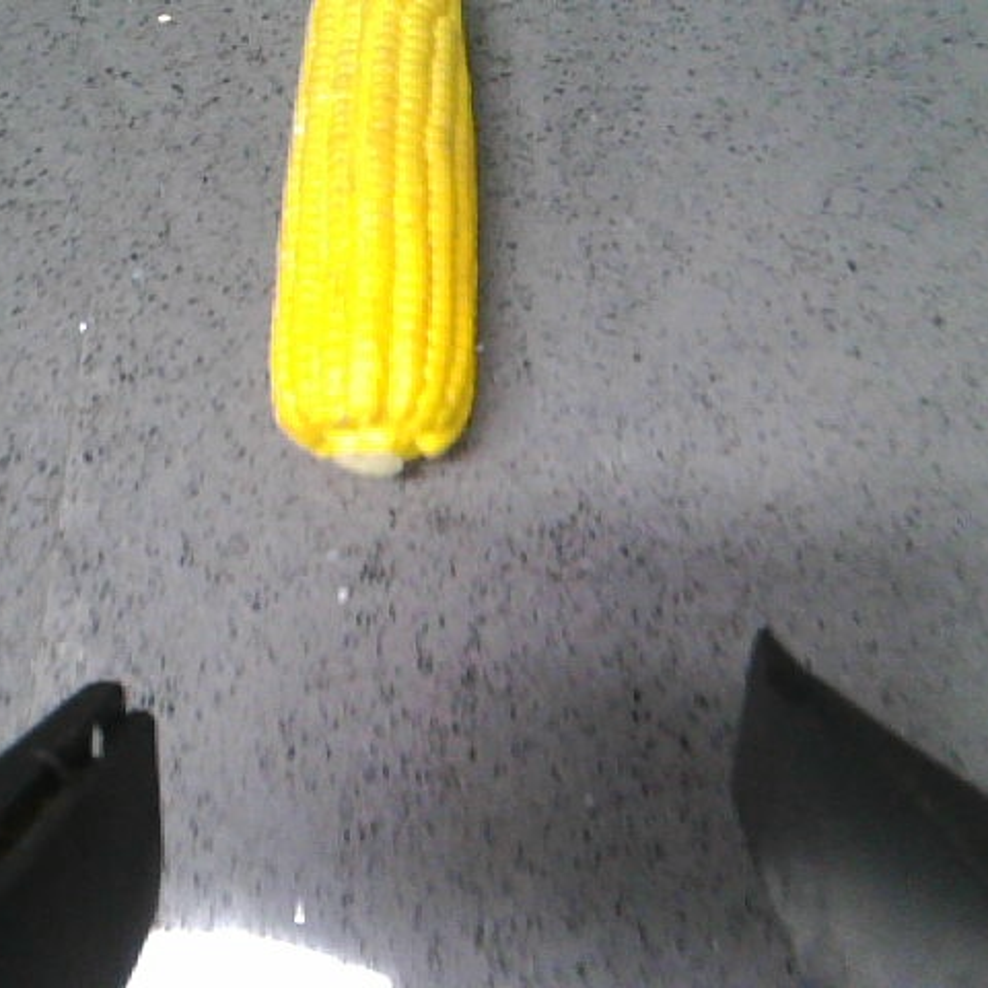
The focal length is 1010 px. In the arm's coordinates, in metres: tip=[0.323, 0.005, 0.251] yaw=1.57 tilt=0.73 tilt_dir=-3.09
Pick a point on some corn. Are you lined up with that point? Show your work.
Corn: at (379, 215)
Spot straight below the gripper: (472, 810)
Offset right in the picture ≈ -0.017 m
Offset up in the picture ≈ 0.135 m
Picture right, in the arm's axes = (cos(yaw), sin(yaw)) = (cos(1.57), sin(1.57)) = (0.001, 1.000)
Picture up, in the arm's axes = (-sin(yaw), cos(yaw)) = (-1.000, 0.001)
Move = offset right * picture right + offset up * picture up = -0.017 * (0.001, 1.000) + 0.135 * (-1.000, 0.001) = (-0.135, -0.017) m
Target = tip + move = (0.323, 0.005) + (-0.135, -0.017) = (0.188, -0.012) m
Distance to move = sqrt((-0.135)^2 + (-0.017)^2) = 0.136 m
Lined up (within 0.02 m)? 0.136 >= 0.02, so no
